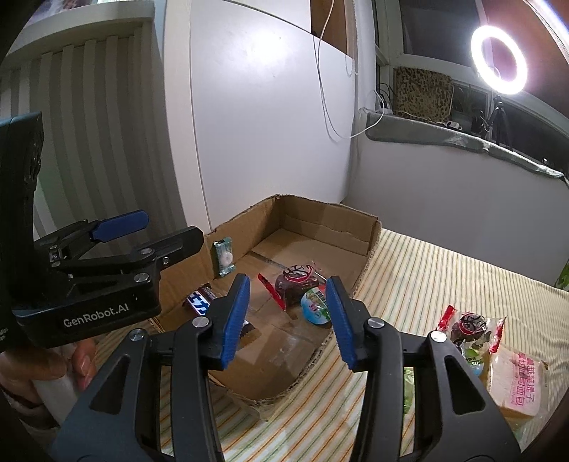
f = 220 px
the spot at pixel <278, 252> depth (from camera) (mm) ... 300
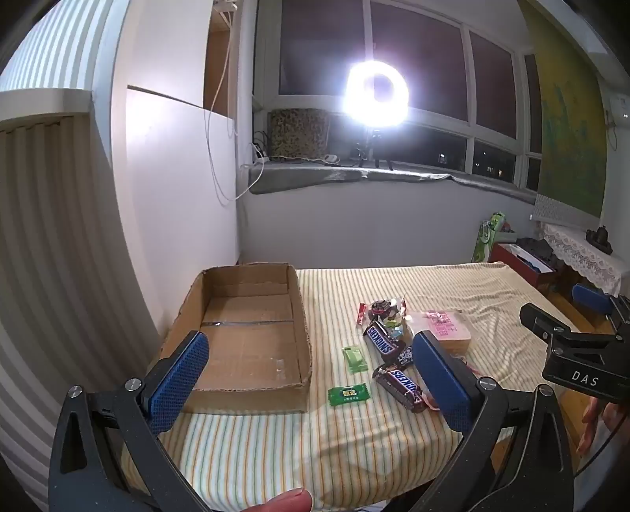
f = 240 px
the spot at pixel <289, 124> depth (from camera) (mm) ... 1317
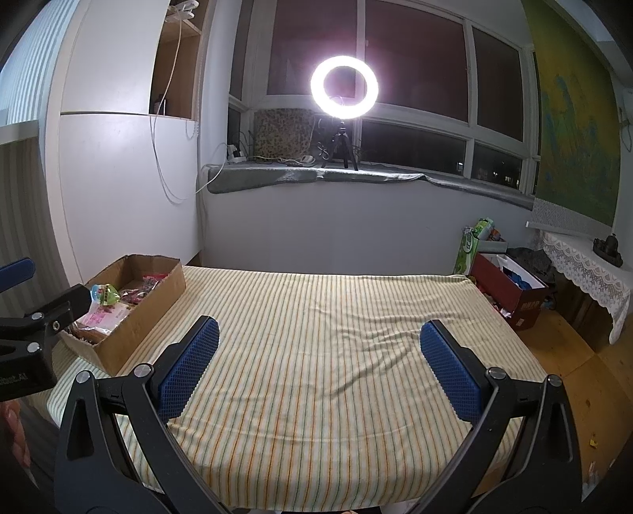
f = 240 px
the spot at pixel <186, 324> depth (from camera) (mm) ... 334
